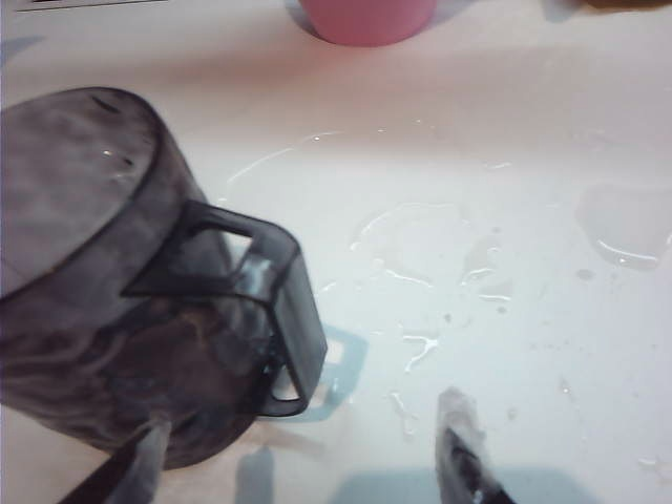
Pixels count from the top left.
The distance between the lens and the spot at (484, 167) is 0.224 meters.
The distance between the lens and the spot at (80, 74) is 0.374 meters.
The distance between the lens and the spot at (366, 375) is 0.171 meters.
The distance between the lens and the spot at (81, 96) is 0.130 meters.
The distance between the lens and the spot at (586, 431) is 0.146 meters.
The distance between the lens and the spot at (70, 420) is 0.116 meters.
